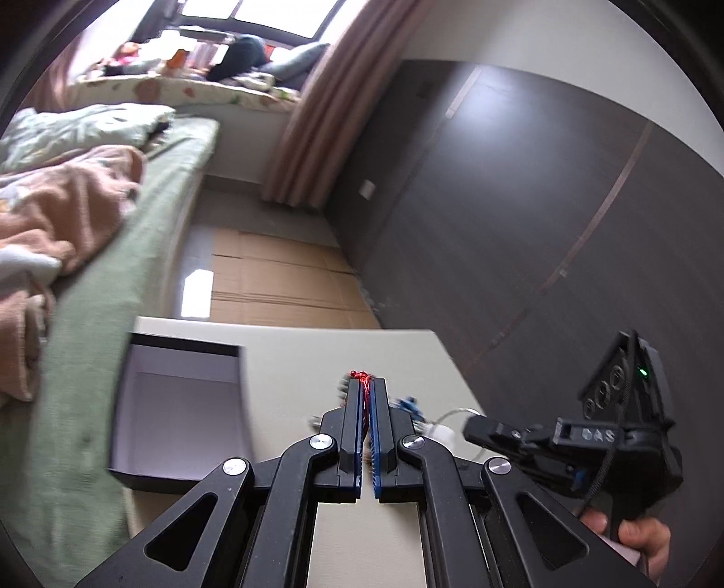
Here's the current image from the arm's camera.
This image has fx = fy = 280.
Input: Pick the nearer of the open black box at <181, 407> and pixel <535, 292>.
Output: It's the open black box at <181, 407>.
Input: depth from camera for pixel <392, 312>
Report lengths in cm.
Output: About 113.1 centimeters from the camera.
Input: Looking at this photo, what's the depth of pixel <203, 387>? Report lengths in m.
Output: Looks like 0.225 meters.
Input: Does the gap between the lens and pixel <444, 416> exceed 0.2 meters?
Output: Yes.
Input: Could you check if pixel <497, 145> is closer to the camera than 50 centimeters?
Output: No.
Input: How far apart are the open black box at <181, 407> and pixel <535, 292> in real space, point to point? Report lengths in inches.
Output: They're about 30.3 inches apart.
